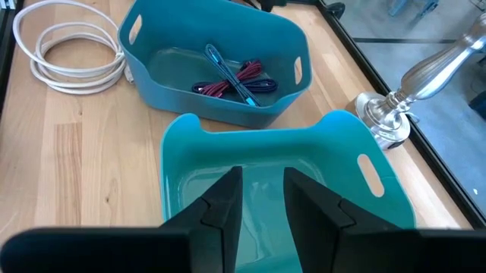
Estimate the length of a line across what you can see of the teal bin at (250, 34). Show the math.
Physical span ≈ 27.2 cm
Opposite edges: (119, 40), (311, 78)
Span in the image = √((311 − 119)² + (78 − 40)²) = 196 px
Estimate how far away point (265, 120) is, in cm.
40.0
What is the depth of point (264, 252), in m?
0.325
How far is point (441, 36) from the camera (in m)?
3.112
